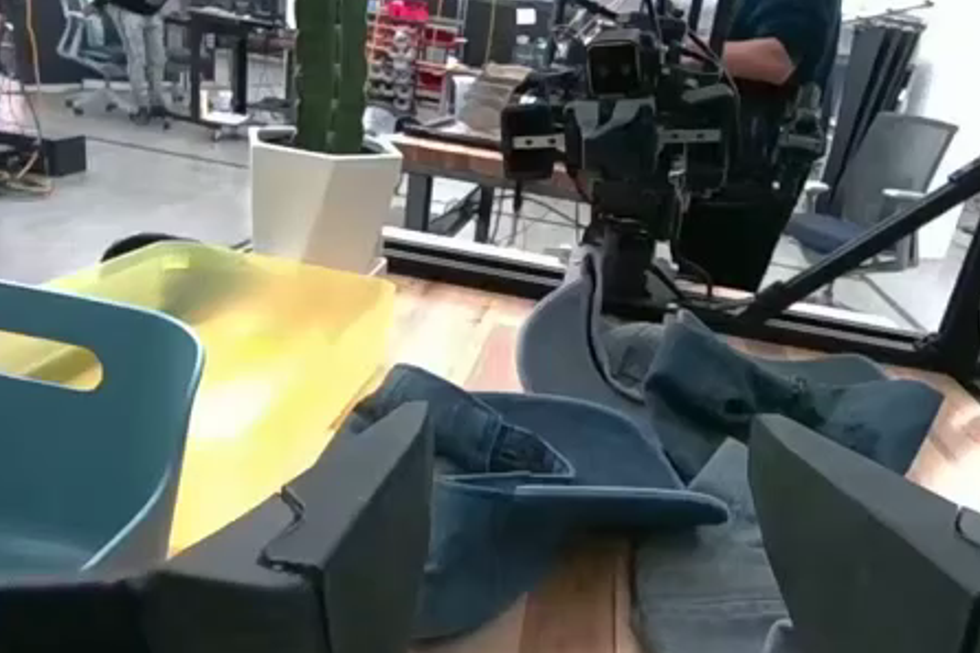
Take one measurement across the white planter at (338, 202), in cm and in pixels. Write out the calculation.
True size ≈ 12.1 cm
Edge pixels: (252, 191), (387, 209)
Apparent size = sqrt((387 - 252)^2 + (209 - 191)^2) = 136 px
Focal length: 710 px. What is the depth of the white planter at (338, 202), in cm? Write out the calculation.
Distance from the camera = focal length * true size / apparent size = 710 * 12.1 / 136 = 63.2 cm
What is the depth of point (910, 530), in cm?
7.0
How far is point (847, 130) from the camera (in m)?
3.824
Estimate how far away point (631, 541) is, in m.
0.400
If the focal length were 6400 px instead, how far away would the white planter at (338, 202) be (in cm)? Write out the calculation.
Distance from the camera = focal length * true size / apparent size = 6400 * 12.1 / 136 = 569.4 cm
